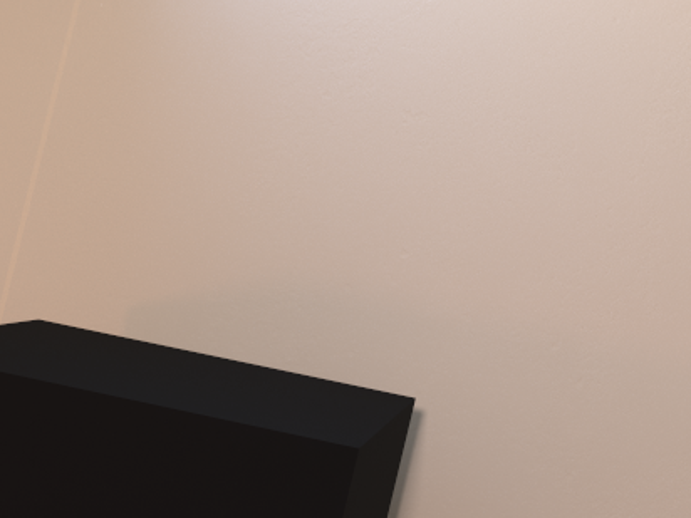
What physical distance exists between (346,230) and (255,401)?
2.96 ft

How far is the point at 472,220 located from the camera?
354 centimetres

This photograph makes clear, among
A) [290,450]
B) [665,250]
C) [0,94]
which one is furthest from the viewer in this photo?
[0,94]

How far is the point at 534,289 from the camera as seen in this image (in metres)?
3.51

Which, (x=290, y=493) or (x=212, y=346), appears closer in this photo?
(x=290, y=493)

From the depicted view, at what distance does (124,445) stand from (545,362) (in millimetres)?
1301

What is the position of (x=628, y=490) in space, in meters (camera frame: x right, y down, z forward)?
(0.67, 0.54, 3.49)

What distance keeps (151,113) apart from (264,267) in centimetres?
47

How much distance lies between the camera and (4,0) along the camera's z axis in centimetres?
373

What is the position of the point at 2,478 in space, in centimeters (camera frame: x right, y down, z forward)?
(-58, 37, 256)

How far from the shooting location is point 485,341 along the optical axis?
3.54 meters

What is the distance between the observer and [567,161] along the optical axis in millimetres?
3500

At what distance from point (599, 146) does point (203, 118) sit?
3.16ft

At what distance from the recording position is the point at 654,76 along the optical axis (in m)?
3.47

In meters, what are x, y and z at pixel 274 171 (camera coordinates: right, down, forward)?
(-0.17, -0.21, 3.61)

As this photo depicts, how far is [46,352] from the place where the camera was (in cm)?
288

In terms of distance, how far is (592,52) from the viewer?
3493 millimetres

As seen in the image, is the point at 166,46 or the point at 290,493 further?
the point at 166,46

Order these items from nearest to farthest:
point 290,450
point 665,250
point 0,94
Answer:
1. point 290,450
2. point 665,250
3. point 0,94

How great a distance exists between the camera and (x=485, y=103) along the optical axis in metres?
3.53

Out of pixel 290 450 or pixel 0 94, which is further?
pixel 0 94

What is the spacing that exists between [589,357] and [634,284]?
0.67 ft

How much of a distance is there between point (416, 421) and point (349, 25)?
97cm
